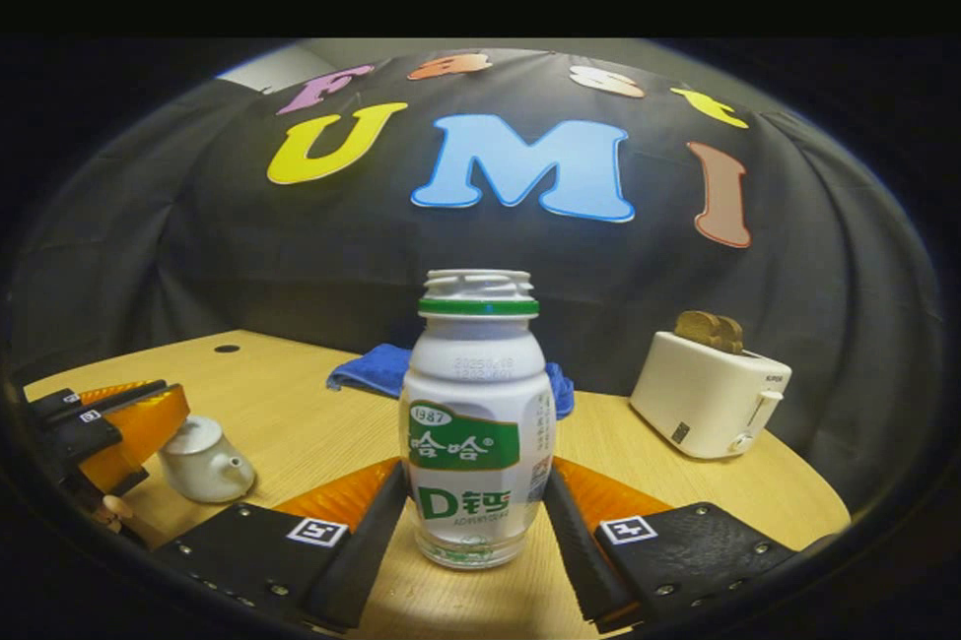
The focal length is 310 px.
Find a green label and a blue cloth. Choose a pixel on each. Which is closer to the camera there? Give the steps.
Green label: at (457, 441), depth ≈ 9.9 cm
Blue cloth: at (375, 372), depth ≈ 45.1 cm
Comparison: 9.9 < 45.1
Closer: green label
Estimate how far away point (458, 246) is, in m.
0.52
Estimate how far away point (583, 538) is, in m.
0.07
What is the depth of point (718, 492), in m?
0.23
